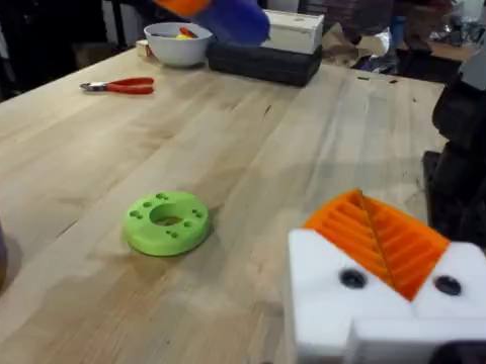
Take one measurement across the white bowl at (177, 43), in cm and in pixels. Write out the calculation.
Actual span ≈ 12.8 cm
Edges: (148, 44), (208, 44)
Span in the image = 208 - 148 = 60 px
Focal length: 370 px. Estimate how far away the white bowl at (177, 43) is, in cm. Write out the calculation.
Depth = focal length × actual span / span in the image = 370 × 12.8 / 60 = 78.9 cm
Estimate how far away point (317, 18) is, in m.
0.829
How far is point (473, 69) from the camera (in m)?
0.397
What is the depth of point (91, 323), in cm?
30.7
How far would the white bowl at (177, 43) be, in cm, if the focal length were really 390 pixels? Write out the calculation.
Depth = focal length × actual span / span in the image = 390 × 12.8 / 60 = 83.2 cm
